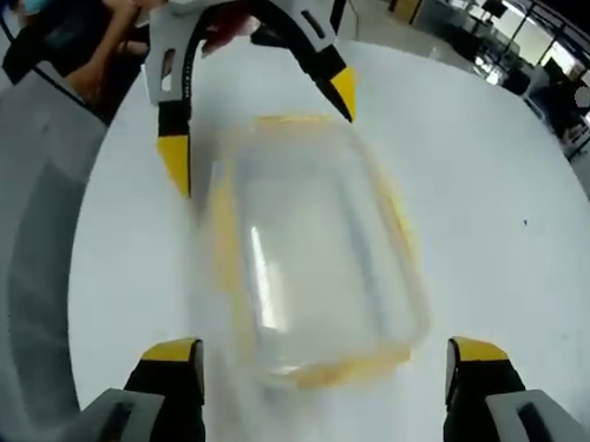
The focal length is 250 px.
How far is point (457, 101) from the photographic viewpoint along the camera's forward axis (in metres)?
0.401

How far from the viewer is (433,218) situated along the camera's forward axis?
0.803 feet

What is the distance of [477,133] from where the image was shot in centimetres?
35.3

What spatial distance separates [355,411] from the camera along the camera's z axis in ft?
0.495

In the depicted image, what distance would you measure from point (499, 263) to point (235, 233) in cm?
30.4

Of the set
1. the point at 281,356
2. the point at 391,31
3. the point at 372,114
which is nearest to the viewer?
the point at 281,356

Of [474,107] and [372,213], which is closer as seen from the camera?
[372,213]

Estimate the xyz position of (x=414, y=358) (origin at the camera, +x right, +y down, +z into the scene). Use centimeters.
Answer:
(10.0, 12.1, 17.4)

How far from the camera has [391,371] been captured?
6.63 inches

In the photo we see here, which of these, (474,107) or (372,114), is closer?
(372,114)

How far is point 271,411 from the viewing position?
0.148 metres

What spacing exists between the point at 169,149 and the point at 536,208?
534mm

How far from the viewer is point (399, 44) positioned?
224.7 cm

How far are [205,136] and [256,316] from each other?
202 millimetres

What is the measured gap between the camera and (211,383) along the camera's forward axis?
0.503ft

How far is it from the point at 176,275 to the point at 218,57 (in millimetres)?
378

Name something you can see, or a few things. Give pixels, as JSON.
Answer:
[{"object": "chair", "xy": [13, 241]}]

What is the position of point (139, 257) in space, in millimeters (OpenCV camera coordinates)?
(-141, 32, 192)
